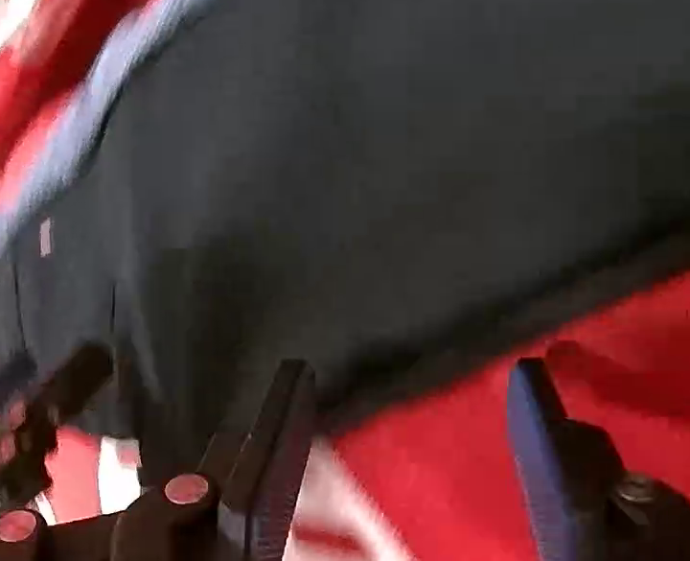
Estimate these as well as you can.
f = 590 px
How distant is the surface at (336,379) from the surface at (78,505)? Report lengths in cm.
38.7 centimetres.
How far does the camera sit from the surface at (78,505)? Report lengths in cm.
46.8 centimetres.
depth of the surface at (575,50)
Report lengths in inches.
5.7 inches.
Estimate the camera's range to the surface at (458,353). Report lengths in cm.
18.2 centimetres.
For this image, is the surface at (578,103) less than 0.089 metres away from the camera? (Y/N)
N.
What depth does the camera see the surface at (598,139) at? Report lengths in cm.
14.5 centimetres.
